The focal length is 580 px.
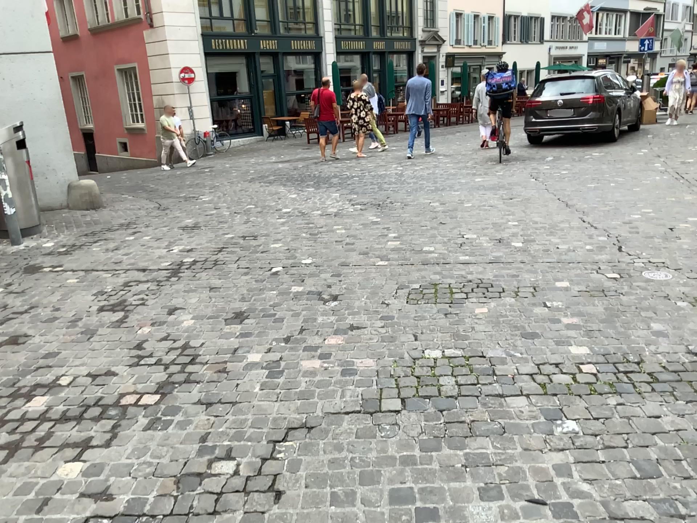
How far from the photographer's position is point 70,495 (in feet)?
7.44

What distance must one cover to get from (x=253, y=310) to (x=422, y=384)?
4.94ft

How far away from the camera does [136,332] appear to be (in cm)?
373

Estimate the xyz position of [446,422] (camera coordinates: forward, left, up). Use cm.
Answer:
(252, -45, -70)

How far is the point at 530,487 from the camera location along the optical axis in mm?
2082

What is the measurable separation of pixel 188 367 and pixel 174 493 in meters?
1.06

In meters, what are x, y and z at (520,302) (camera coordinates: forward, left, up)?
(3.73, -1.15, -0.26)

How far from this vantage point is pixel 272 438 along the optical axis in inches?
98.7

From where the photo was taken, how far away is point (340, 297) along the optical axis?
407 centimetres

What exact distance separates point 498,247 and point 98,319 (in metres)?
3.21

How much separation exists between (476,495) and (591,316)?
5.86 feet

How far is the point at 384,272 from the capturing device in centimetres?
450

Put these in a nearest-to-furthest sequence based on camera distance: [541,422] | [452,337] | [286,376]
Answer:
[541,422] → [286,376] → [452,337]

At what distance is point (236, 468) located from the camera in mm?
2328

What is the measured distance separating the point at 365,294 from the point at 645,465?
222cm

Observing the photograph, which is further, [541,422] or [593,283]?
[593,283]

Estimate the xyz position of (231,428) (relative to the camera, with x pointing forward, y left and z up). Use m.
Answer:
(2.62, 0.50, -0.75)

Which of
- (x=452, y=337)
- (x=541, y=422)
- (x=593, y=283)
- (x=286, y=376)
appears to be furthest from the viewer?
(x=593, y=283)

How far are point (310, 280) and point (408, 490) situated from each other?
2.47m

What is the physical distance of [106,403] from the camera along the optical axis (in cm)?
290

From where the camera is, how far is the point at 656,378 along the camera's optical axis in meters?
2.71

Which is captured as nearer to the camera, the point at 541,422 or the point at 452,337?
the point at 541,422
